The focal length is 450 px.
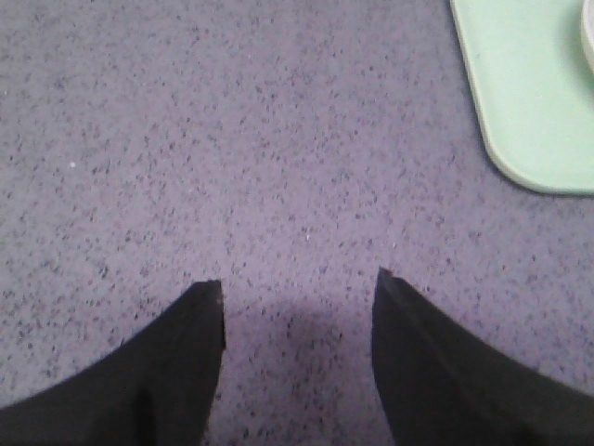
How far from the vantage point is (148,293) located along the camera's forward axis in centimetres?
22.3

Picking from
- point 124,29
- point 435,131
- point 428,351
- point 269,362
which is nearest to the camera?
point 428,351

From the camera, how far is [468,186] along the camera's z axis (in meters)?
0.267

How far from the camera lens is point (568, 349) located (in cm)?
22.5

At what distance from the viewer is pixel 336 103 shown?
292mm

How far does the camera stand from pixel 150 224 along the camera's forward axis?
9.51 inches

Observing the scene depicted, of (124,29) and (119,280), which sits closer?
(119,280)

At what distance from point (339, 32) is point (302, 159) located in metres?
0.114

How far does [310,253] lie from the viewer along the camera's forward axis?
23.9 cm

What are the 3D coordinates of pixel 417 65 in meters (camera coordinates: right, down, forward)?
(0.082, -0.094, 0.314)

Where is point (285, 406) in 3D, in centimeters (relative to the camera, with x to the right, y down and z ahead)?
(-0.5, 9.0, 20.3)

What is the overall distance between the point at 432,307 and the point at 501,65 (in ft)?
0.893

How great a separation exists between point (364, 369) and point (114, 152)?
17.9 cm

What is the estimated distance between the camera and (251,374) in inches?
8.19

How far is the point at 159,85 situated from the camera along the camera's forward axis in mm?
289

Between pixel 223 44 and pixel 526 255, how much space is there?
0.230 meters

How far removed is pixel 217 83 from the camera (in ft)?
0.962

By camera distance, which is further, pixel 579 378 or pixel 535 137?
pixel 535 137

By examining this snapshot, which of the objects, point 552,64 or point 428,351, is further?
point 552,64

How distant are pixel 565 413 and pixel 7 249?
0.811 ft

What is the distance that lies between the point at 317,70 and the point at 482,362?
25.7 cm

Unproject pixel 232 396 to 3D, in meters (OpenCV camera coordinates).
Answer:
(-0.029, 0.086, 0.203)

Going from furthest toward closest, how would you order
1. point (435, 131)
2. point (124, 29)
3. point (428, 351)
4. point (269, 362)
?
point (124, 29) > point (435, 131) > point (269, 362) > point (428, 351)
